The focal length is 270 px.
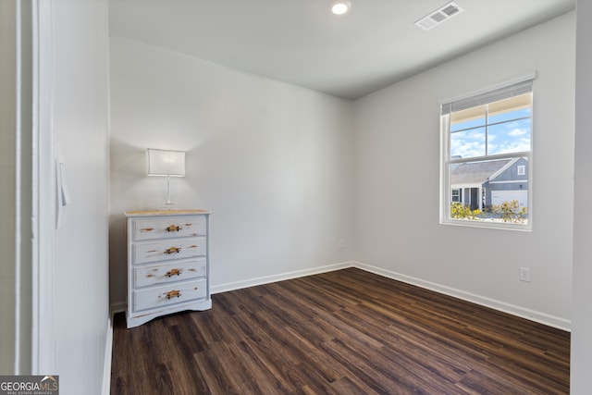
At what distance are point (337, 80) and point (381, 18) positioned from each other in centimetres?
127

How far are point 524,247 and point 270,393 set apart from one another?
2529 millimetres

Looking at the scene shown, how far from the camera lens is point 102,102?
5.28 ft

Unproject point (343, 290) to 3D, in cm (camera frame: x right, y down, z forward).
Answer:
(56, 111, 322)

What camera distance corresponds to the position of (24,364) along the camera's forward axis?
0.87 feet

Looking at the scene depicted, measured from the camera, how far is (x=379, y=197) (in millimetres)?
3934

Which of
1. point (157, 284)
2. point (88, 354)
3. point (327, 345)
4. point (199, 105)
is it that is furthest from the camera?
point (199, 105)

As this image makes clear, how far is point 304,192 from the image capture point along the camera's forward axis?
390cm

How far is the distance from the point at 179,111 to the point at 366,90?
101 inches

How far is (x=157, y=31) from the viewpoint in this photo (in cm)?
255

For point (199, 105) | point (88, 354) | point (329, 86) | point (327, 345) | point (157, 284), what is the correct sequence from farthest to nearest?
point (329, 86) → point (199, 105) → point (157, 284) → point (327, 345) → point (88, 354)

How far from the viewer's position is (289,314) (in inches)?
102

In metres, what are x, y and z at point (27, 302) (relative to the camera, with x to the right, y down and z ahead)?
(-0.26, 0.10, 0.26)

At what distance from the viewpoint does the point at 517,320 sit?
8.02 ft

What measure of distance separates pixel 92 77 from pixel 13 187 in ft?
3.51

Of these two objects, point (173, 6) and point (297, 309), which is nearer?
point (173, 6)

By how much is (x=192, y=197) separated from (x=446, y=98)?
121 inches

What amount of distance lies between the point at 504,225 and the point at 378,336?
169 centimetres

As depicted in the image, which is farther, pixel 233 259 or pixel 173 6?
pixel 233 259

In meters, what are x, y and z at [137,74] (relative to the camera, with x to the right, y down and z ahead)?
(-1.59, -1.24, 2.73)

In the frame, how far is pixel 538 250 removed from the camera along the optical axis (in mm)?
2414

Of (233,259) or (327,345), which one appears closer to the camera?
(327,345)

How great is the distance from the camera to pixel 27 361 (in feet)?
0.87
